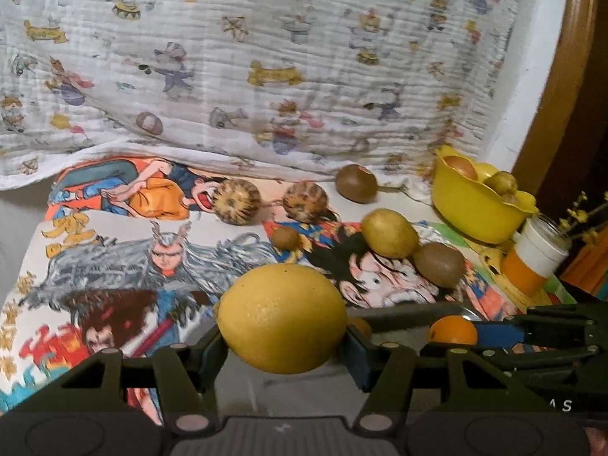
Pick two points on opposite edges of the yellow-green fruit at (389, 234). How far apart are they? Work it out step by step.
Physical size ≈ 5.4 cm
Opposite edges: (373, 252), (405, 218)
Size in pixels = √((405 - 373)² + (252 - 218)²) = 47 px
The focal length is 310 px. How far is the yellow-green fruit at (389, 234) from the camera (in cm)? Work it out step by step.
Distance from the camera = focal length × physical size / size in pixels = 310 × 5.4 / 47 = 35.6 cm
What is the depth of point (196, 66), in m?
0.305
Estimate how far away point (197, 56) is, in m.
0.298
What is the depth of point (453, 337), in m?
0.171
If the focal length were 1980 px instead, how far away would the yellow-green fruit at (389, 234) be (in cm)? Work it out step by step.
Distance from the camera = focal length × physical size / size in pixels = 1980 × 5.4 / 47 = 227.5 cm
